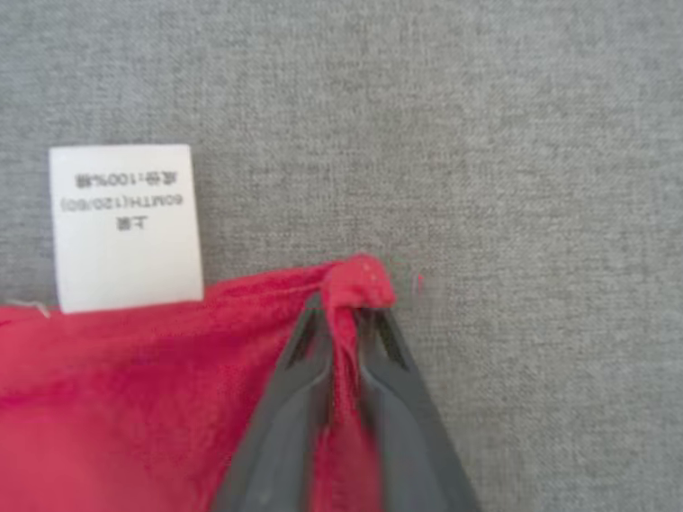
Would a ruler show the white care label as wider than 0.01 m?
yes
